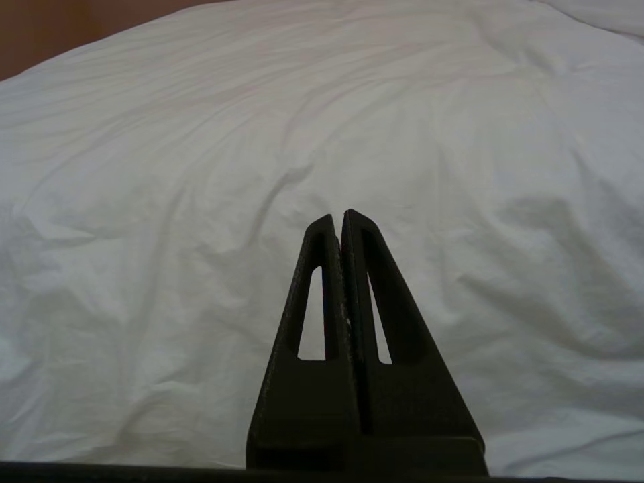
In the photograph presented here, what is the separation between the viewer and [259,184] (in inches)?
17.76

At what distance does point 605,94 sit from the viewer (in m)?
0.50

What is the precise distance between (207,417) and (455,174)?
0.37 meters

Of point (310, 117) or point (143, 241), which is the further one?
point (310, 117)

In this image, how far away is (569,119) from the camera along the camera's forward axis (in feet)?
1.54

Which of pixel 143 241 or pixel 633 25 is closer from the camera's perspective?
pixel 143 241

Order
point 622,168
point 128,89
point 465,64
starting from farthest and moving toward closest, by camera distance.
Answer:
point 128,89 → point 465,64 → point 622,168

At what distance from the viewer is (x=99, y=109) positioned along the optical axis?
625mm

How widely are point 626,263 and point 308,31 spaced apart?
78.2cm

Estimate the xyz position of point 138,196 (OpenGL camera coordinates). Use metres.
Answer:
(-0.196, 0.048, -0.458)

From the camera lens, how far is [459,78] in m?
0.57

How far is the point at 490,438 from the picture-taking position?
48.6 cm

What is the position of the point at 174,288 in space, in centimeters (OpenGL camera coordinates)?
(-15.3, -4.9, -44.6)

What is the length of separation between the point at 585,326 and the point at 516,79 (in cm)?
30.6

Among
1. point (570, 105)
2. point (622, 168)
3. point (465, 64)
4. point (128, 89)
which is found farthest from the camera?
point (128, 89)

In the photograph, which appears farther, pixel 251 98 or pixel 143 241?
pixel 251 98

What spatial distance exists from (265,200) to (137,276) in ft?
0.51

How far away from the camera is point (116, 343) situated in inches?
17.60

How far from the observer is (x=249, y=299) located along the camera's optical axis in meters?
0.45

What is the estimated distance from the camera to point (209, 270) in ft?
1.46

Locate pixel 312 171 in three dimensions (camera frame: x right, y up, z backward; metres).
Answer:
(-0.010, 0.073, -0.455)

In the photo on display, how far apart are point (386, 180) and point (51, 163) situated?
0.39m

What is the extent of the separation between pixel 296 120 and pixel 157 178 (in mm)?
169
